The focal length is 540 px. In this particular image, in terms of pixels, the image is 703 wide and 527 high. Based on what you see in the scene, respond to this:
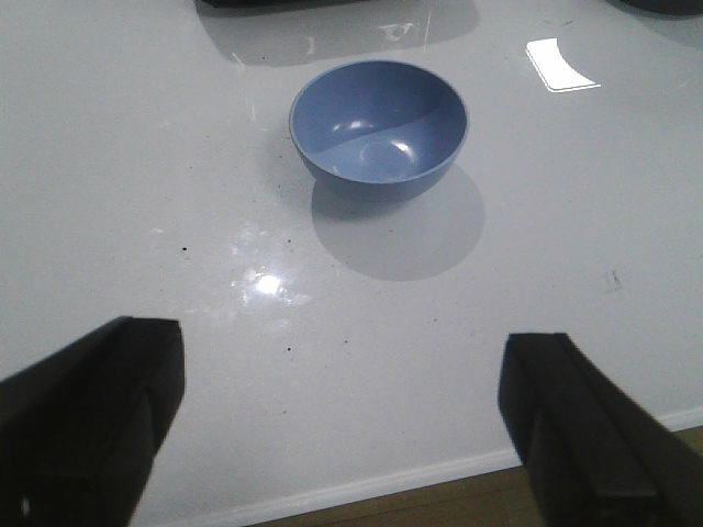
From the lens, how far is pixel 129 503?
0.081 metres

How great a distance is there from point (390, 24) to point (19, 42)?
389 mm

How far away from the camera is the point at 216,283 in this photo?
389 mm

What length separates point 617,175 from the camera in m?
0.437

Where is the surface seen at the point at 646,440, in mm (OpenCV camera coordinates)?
(42, 29, 77)

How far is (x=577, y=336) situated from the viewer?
359 mm

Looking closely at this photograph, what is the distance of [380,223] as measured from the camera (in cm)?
41.8

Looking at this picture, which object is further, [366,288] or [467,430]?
[366,288]

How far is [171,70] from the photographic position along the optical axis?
53.3 centimetres

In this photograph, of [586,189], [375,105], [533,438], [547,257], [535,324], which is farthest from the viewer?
[375,105]

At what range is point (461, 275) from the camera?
15.31 inches

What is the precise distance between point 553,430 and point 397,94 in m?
0.403

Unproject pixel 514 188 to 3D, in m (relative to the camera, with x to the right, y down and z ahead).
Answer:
(0.130, -0.041, 0.434)

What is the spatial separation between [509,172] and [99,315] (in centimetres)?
33.0

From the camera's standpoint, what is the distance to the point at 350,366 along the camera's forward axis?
35.1cm

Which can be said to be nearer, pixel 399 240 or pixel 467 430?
pixel 467 430

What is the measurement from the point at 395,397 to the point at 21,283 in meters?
0.281

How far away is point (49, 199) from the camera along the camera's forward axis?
439 mm

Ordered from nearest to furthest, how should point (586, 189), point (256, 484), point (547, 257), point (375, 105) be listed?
point (256, 484) < point (547, 257) < point (586, 189) < point (375, 105)

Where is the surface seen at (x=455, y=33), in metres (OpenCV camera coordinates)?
(0.106, -0.212, 0.558)

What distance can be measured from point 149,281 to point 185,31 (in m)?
0.308

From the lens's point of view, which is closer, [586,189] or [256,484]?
[256,484]

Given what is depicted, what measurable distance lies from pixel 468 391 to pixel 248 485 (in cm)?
14.3
